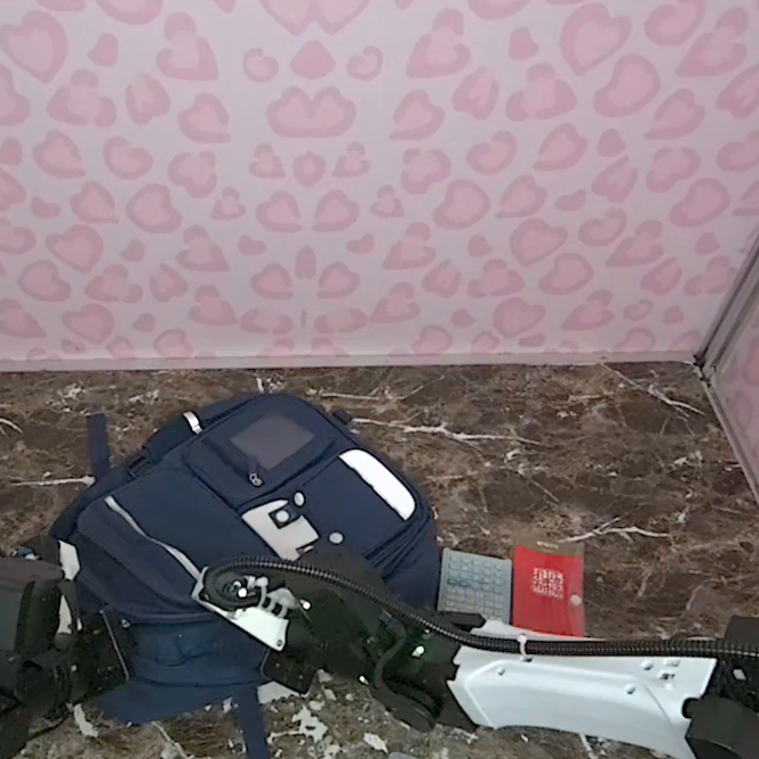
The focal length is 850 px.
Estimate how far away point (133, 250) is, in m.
1.119
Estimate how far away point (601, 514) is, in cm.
106.2
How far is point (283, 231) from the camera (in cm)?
109.9
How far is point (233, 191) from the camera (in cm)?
106.2
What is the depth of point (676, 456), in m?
1.120
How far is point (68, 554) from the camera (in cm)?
77.8
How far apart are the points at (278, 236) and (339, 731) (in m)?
0.610
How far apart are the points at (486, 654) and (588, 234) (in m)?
0.723
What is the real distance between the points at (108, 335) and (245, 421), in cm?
28.1
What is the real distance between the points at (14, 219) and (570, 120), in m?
0.688
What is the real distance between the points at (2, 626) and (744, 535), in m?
0.890
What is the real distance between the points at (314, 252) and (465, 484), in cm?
36.3
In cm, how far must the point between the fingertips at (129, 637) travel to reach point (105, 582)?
8.0
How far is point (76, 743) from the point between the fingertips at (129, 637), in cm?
15.6
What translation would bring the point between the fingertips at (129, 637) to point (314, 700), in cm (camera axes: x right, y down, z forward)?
18.5, 9.0, 9.4
